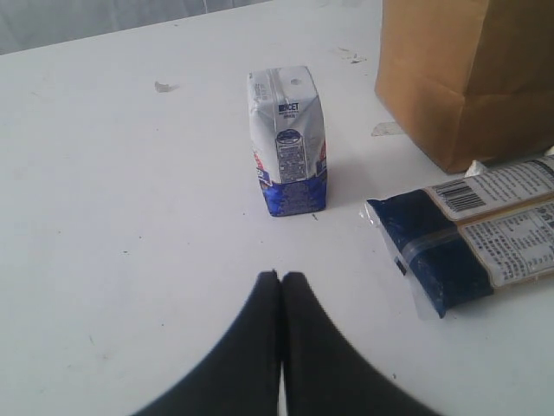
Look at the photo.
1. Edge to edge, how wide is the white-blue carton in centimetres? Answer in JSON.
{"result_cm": 5.0}
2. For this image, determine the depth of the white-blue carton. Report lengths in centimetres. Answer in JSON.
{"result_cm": 28.2}
